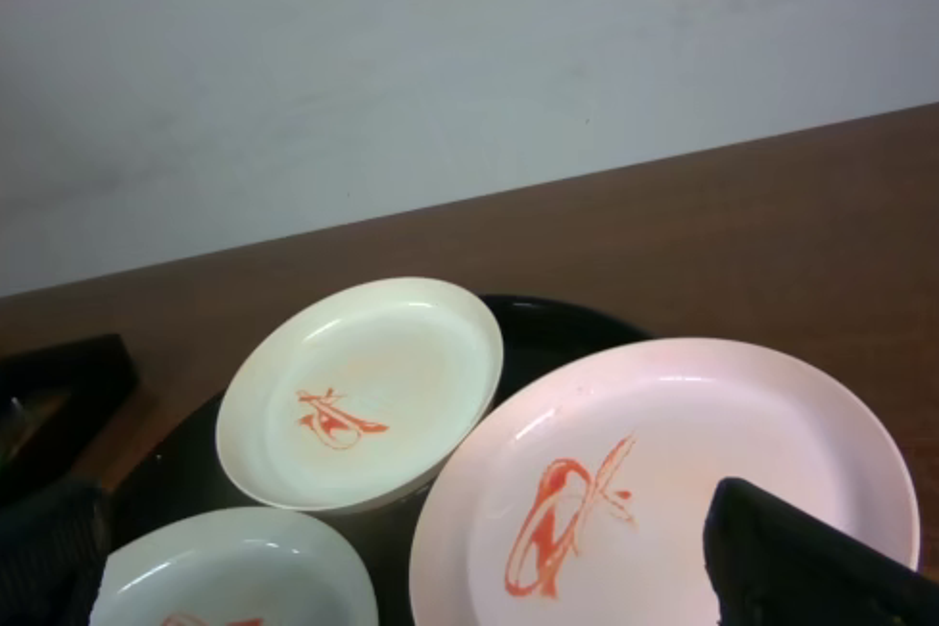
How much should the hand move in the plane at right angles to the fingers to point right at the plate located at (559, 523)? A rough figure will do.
7 centimetres right; 14 centimetres down
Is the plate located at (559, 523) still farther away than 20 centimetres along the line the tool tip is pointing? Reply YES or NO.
NO
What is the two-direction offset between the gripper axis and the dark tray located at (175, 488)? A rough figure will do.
15 centimetres left; 22 centimetres down
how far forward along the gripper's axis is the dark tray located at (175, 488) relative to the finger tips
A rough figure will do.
Roughly 24 centimetres
